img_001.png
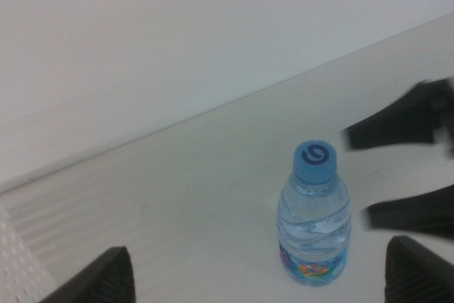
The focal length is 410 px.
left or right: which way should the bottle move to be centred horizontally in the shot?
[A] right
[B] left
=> B
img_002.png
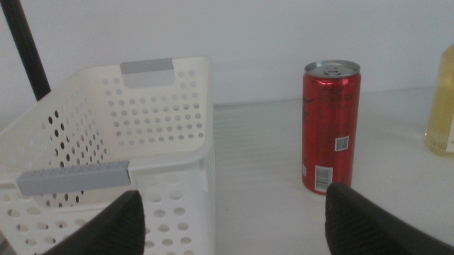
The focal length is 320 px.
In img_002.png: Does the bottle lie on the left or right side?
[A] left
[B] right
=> B
